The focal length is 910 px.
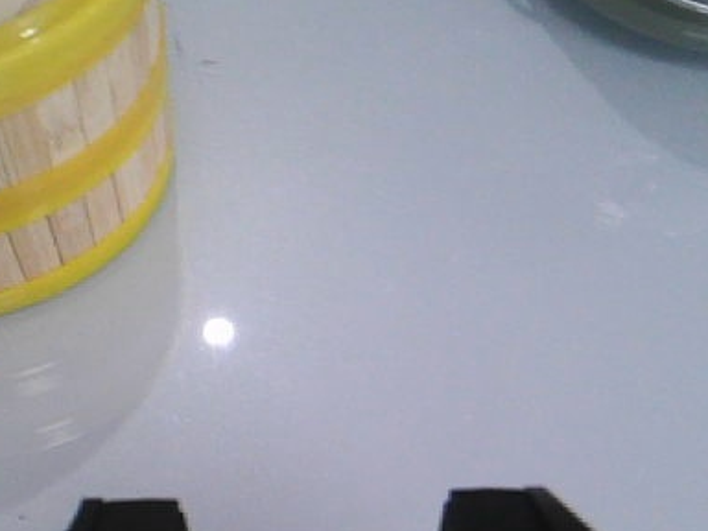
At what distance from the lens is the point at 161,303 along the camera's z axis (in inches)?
16.54

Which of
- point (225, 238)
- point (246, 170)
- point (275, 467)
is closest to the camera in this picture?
point (275, 467)

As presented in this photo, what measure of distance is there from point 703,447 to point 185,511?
22.4 cm

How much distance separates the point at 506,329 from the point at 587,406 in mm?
50

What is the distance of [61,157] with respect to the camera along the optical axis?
0.37m

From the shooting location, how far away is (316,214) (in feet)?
1.51

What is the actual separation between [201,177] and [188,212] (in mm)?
24

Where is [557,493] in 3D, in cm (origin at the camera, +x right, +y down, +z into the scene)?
(8.4, 9.5, 38.1)

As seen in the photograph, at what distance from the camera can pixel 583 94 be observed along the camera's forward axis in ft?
1.75

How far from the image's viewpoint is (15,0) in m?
0.33

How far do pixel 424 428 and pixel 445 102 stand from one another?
0.675 ft

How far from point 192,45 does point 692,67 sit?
0.29 metres

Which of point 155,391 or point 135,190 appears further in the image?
point 135,190

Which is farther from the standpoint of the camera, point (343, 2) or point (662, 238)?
point (343, 2)

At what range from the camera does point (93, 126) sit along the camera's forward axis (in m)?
0.37

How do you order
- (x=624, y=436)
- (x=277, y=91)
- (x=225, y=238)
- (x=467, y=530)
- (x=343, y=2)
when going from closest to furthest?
(x=467, y=530)
(x=624, y=436)
(x=225, y=238)
(x=277, y=91)
(x=343, y=2)

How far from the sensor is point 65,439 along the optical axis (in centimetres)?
37.3

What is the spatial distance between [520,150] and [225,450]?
236mm

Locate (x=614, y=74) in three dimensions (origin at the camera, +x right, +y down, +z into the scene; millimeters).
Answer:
(150, -110, 546)

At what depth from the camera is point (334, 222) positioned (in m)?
0.46

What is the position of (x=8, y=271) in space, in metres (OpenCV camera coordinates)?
(-0.151, 0.003, 0.390)

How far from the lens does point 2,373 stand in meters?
0.39
